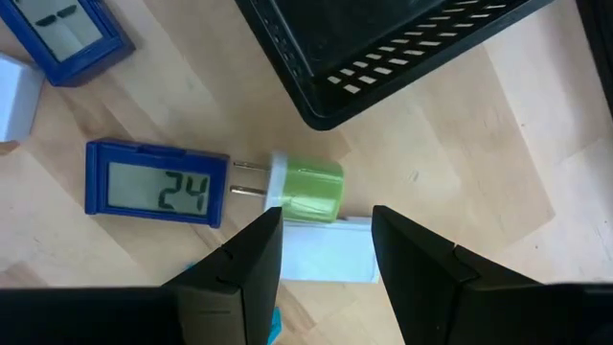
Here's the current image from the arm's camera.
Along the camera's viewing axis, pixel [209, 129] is 16.2 centimetres out.
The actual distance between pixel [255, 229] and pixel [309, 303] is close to 13.6 centimetres.
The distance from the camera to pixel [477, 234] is 20.0 centimetres.
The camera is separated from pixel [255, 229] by 8.6 centimetres.
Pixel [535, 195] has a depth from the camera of 19.7 centimetres.
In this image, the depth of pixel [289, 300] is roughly 19.8 centimetres.
